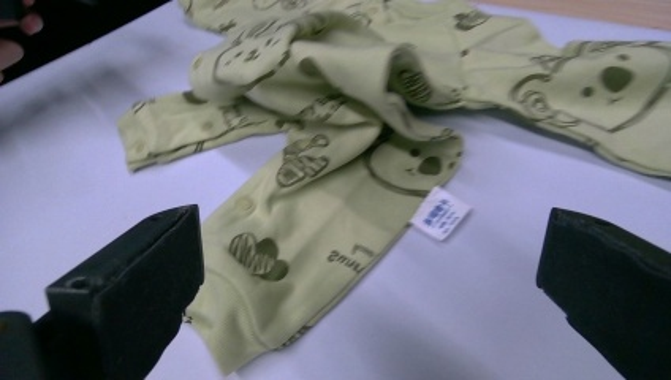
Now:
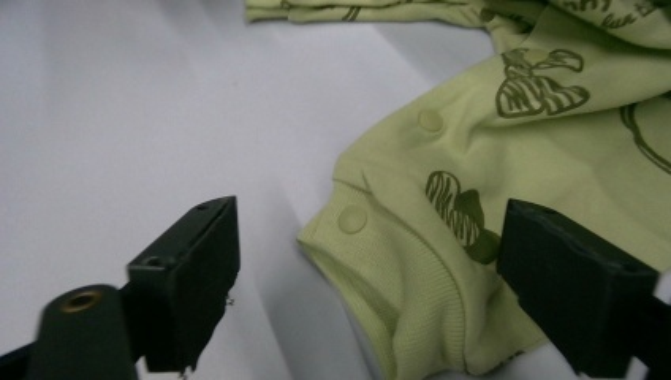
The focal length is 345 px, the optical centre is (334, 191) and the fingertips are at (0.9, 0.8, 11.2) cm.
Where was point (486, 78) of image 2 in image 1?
[273, 167]
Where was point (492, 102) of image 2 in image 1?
[274, 181]
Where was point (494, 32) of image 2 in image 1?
[288, 132]
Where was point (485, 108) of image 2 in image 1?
[272, 186]
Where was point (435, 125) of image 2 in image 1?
[248, 205]
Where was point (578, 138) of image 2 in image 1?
[338, 184]
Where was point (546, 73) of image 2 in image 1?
[307, 153]
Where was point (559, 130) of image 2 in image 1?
[328, 182]
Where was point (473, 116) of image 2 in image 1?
[267, 192]
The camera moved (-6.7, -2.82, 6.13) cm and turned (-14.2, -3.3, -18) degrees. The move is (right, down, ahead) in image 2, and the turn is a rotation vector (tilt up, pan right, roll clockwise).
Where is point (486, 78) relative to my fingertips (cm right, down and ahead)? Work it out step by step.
Same point in image 1: (273, 167)
Lens distortion: small
With the camera's turn undone = (273, 167) rotated by (14.2, 3.3, 18) degrees = (315, 64)
Parallax in x = 315 − 486 = -171 px
Pixels from centre = 315 − 334 = -19 px
Depth = (focal length × move right − pixels from centre × move ahead) / parallax = (345 × (-6.7) − (-19) × 6.13) / (-171) = (-2311.5 − (-116.47)) / (-171) = -2195.03 / (-171) = 12.8 cm
Right of the camera = (x − centre x) × depth / focal length = (486 − 334) × 12.8 / 345 = 5.6 cm
Down from the camera = (y − centre y) × depth / focal length = (78 − 191) × 12.8 / 345 = -4.2 cm
From the fingertips = (right, down, depth) − fingertips = (5.6, -4.2, 12.8) − (0.9, 0.8, 11.2) = (4.7, -5.0, 1.6) cm
Would closing now pinch that exact spot? no
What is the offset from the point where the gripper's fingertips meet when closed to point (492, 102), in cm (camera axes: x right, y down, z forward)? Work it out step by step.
Same point in image 1: (274, 181)
Lens distortion: small
With the camera's turn undone = (274, 181) rotated by (14.2, 3.3, 18) degrees = (312, 79)
Parallax in x = 312 − 492 = -180 px
Pixels from centre = 312 − 334 = -22 px
Depth = (focal length × move right − pixels from centre × move ahead) / parallax = (345 × (-6.7) − (-22) × 6.13) / (-180) = (-2311.5 − (-134.86)) / (-180) = -2176.64 / (-180) = 12.1 cm
Right of the camera = (x − centre x) × depth / focal length = (492 − 334) × 12.1 / 345 = 5.5 cm
Down from the camera = (y − centre y) × depth / focal length = (102 − 191) × 12.1 / 345 = -3.1 cm
From the fingertips = (right, down, depth) − fingertips = (5.5, -3.1, 12.1) − (0.9, 0.8, 11.2) = (4.6, -3.9, 0.9) cm
Would closing now pinch that exact spot? no
